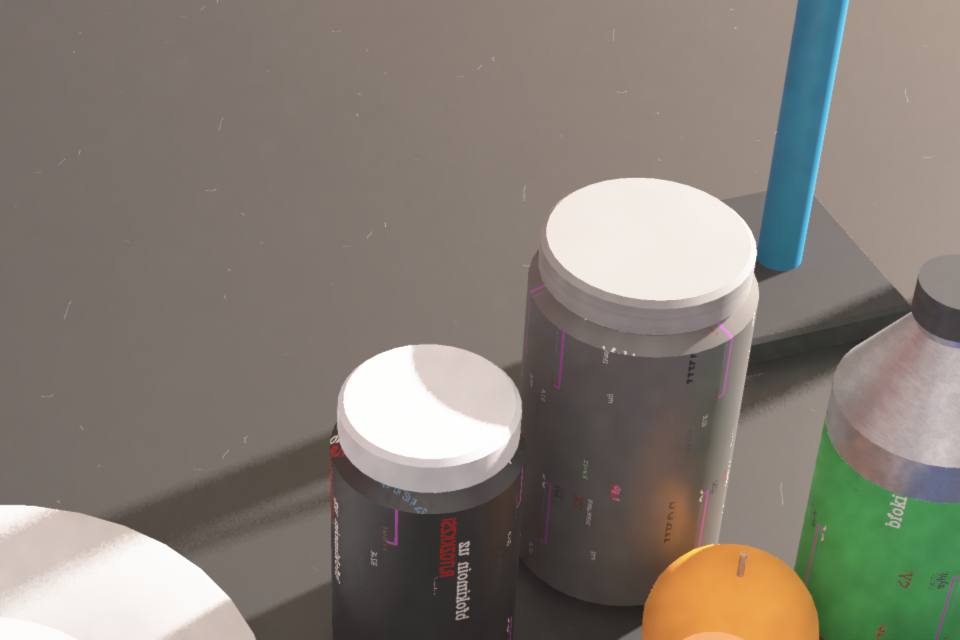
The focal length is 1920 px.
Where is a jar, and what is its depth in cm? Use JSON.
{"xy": [426, 498], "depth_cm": 61.8}
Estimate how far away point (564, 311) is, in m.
0.649
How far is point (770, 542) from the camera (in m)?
0.752
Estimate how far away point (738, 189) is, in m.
0.938
